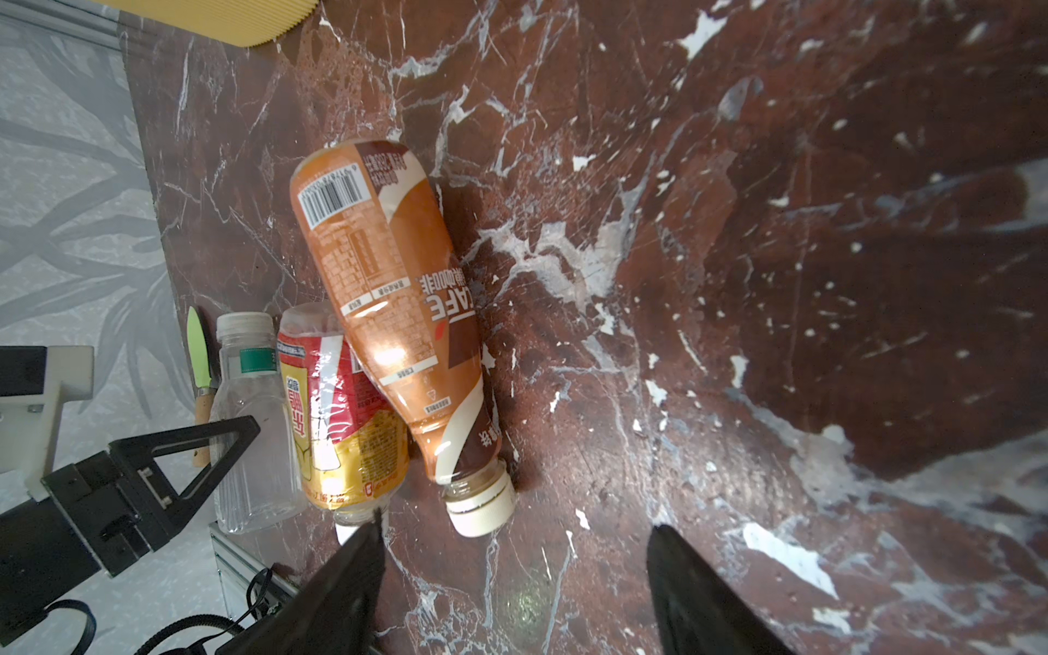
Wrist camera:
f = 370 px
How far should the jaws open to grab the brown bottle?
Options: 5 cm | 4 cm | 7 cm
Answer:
5 cm
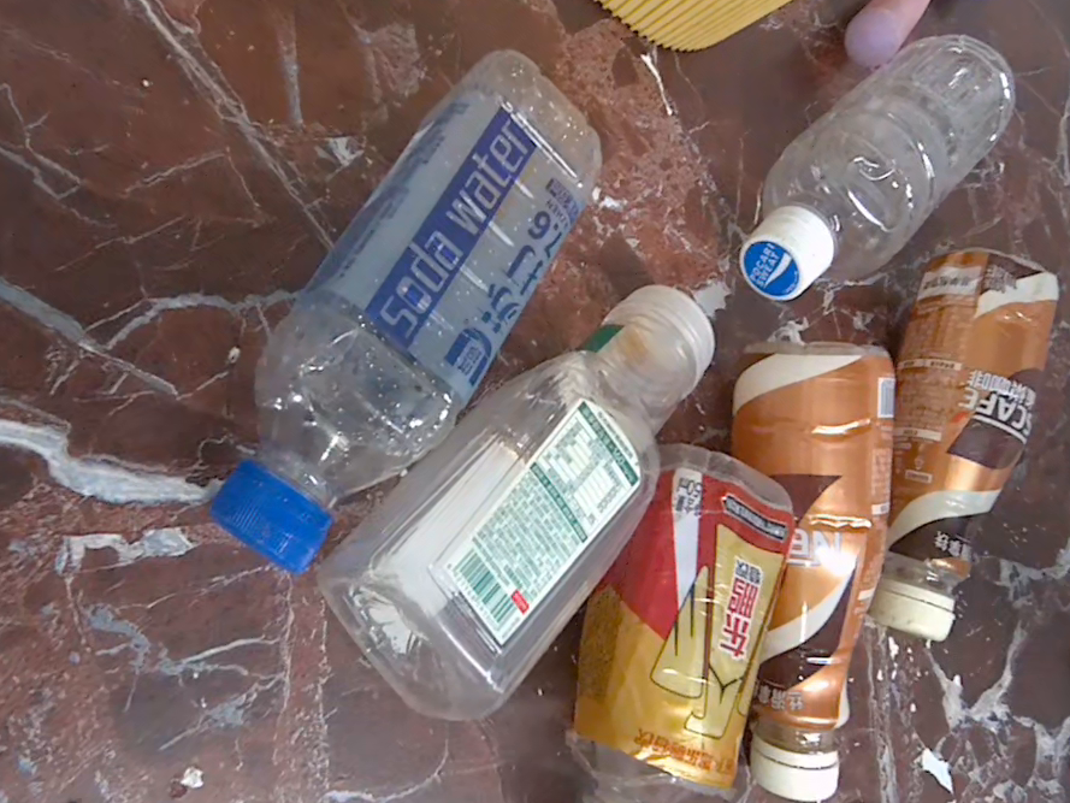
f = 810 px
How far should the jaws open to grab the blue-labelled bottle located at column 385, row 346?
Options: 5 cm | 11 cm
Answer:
5 cm
